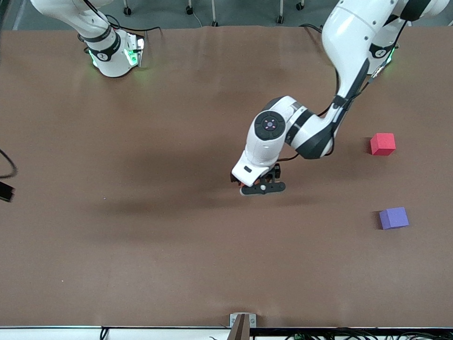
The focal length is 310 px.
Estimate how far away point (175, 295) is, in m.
0.995
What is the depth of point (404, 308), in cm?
96.5
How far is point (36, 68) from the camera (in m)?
1.316
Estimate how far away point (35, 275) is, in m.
1.020
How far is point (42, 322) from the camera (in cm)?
97.0
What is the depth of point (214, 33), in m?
1.353
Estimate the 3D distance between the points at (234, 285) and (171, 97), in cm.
75.3
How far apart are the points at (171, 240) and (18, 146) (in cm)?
70.9
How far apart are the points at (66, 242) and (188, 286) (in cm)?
44.7
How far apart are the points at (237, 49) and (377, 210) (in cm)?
84.7
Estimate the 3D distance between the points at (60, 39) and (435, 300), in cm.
175.4
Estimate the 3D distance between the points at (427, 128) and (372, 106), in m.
0.222
